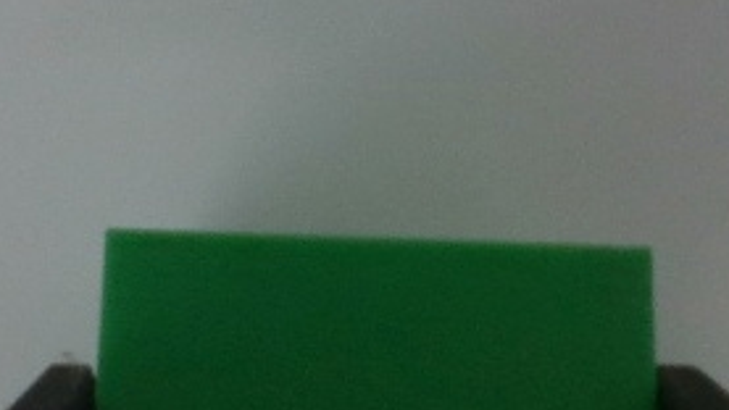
<question>For this image, determine the depth of the surface at <348, 69>.
(a) 25.3 cm (b) 10.5 cm (c) 16.3 cm</question>
<answer>c</answer>
<question>The surface at <375, 395> to the surface at <69, 206>, how far?
(a) 15.9 cm (b) 3.9 cm (c) 6.2 cm (d) 10.0 cm</question>
<answer>c</answer>
<question>What's the length of the vector from the surface at <548, 316> to the surface at <217, 69>?
(a) 3.7 cm (b) 6.6 cm</question>
<answer>b</answer>
